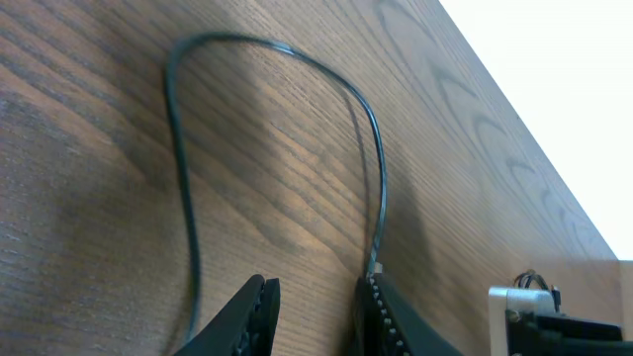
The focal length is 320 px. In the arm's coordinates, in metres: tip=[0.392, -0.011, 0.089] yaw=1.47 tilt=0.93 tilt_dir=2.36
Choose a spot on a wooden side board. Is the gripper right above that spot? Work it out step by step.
Wooden side board: at (489, 221)
Spot straight below the gripper: (195, 272)
Error right in the picture ≈ 0.353 m
Error up in the picture ≈ 0.050 m
Picture right, in the arm's axes = (cos(yaw), sin(yaw)) = (cos(1.47), sin(1.47)) = (0.101, 0.995)
Picture up, in the arm's axes = (-sin(yaw), cos(yaw)) = (-0.995, 0.101)
Move = error right × picture right + error up × picture up = 0.353 × (0.101, 0.995) + 0.050 × (-0.995, 0.101) = (-0.014, 0.356) m
Goal = tip + move = (0.392, -0.011) + (-0.014, 0.356) = (0.378, 0.345) m
Distance to move = √((-0.014)² + 0.356²) = 0.356 m
Lined up (within 0.02 m)? 0.356 ≥ 0.02, so no
